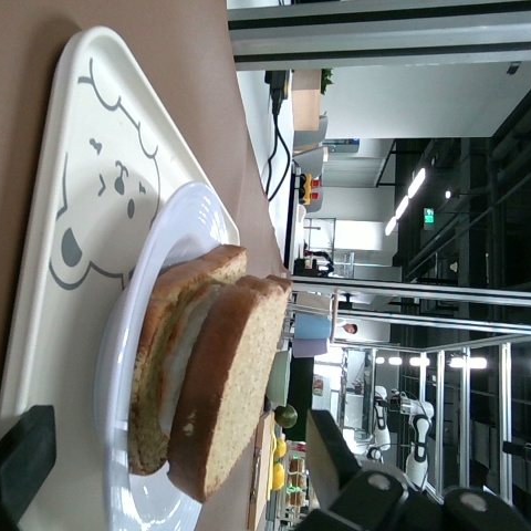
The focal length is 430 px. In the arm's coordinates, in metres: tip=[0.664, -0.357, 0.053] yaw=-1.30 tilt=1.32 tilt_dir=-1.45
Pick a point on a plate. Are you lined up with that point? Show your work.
Plate: pixel (129, 364)
Spot straight below the gripper: (129, 425)
Gap right in the picture ≈ 0.000 m
Gap up in the picture ≈ 0.026 m
Picture right, in the arm's axes = (cos(yaw), sin(yaw)) = (cos(-1.30), sin(-1.30)) = (0.267, -0.964)
Picture up, in the arm's axes = (-sin(yaw), cos(yaw)) = (0.964, 0.267)
Move = gap right · picture right + gap up · picture up = 0.000 · (0.267, -0.964) + 0.026 · (0.964, 0.267) = (0.025, 0.007) m
Target = tip + move = (0.664, -0.357) + (0.025, 0.007) = (0.689, -0.350) m
Length of the move = √(0.025² + 0.007²) = 0.026 m
Lined up (within 0.02 m)? 0.026 ≥ 0.02, so no
